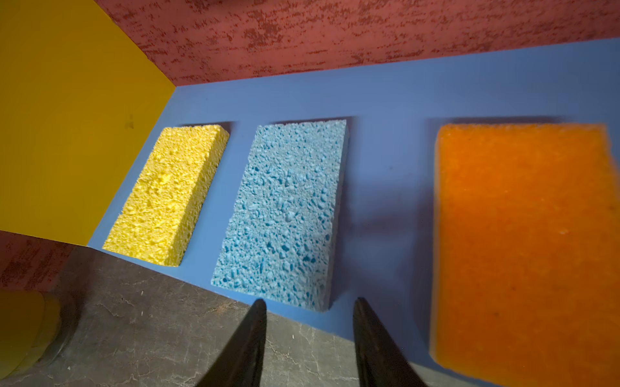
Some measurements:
Should a centred tool travel away from or towards the right side of the frame to grab the orange-faced sponge at <526, 317>? Answer: Towards.
Suppose you tipped the photo onto its side so its top edge faced right. Which of the orange-faced sponge at <526, 317> or the yellow sponge at <149, 235> would sit nearer the left edge? Answer: The orange-faced sponge.
Scanning the image column by column from right to left, which do you reach first, the yellow sponge at <149, 235> or the orange-faced sponge at <526, 317>? Answer: The orange-faced sponge.
If the rule is 'grab the yellow sponge at <149, 235> unless it is closer to the camera than the orange-faced sponge at <526, 317>', should the yellow sponge at <149, 235> be grabbed? Answer: Yes.
If a person looks straight into the lens, is the yellow sponge at <149, 235> on their left side relative to the blue sponge at <276, 255>? Answer: No.
